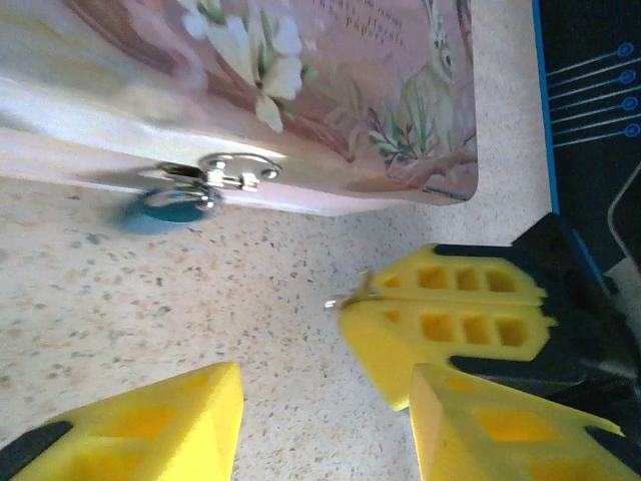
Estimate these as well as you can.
### If you listed the objects in the order a Hebrew reader scans a line, which comes first, the shiny hasp at column 227, row 172 or the key at column 347, row 299?
[A] the shiny hasp
[B] the key
B

### If a robot wrongly reported which side of the padlock at column 172, row 206 the key at column 347, row 299 is on, what did it report, right or left?
[A] right
[B] left
B

### Which direction in the camera image, left or right, would you advise sending the gripper so it ends up nearer the padlock at column 172, row 206?
[A] right
[B] left
B

### A curtain is raised over the photo from its bottom edge. Which of the shiny hasp at column 227, row 172 or the key at column 347, row 299 gets covered first?
[A] the key
[B] the shiny hasp
A

